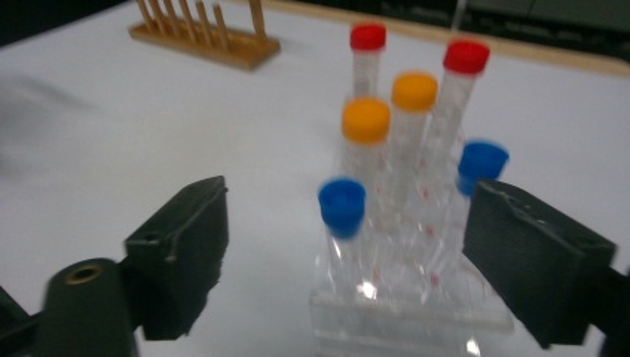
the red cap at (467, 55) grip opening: 2 cm.
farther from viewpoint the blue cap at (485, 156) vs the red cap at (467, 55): The red cap.
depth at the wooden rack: 43 cm.
